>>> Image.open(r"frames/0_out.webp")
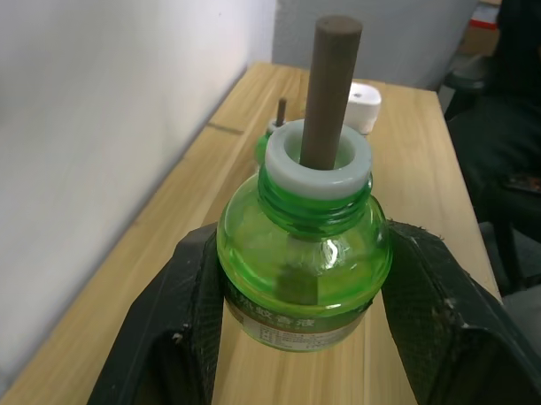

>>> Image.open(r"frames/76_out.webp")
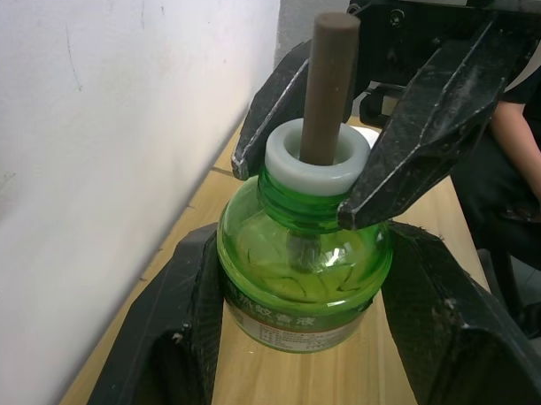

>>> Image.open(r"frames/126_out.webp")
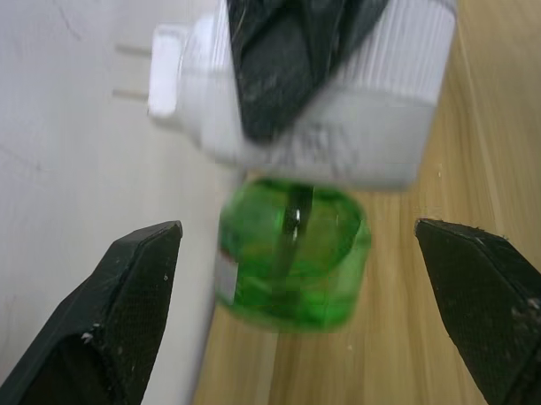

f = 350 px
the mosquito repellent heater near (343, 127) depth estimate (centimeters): 7.3
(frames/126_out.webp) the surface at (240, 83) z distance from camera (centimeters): 7.0
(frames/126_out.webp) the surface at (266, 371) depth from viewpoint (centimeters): 22.2
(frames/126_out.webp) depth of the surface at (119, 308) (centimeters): 6.4
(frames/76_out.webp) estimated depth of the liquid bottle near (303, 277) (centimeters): 6.9
